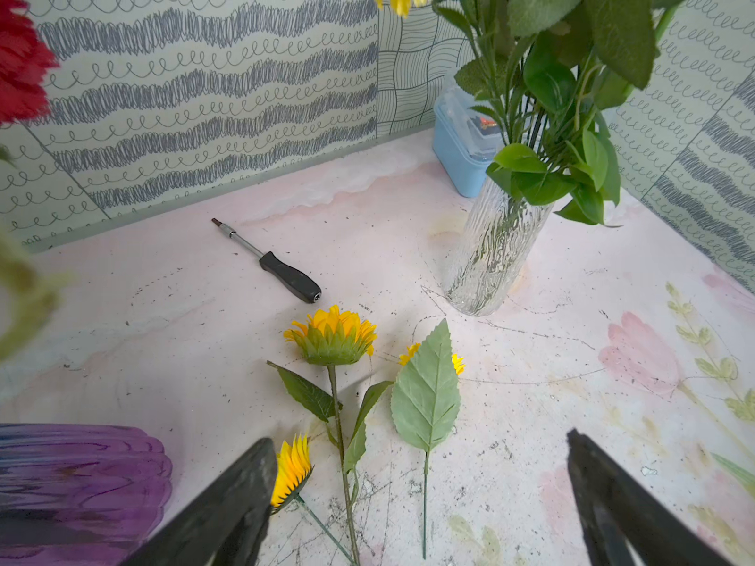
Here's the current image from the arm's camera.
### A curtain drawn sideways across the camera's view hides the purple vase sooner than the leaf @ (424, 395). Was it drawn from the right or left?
Left.

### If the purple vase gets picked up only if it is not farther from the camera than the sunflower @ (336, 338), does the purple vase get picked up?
Yes.

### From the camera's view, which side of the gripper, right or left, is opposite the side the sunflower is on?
Right.

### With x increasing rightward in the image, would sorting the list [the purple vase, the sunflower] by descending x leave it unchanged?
No.

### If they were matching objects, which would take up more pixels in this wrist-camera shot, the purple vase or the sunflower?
The purple vase.

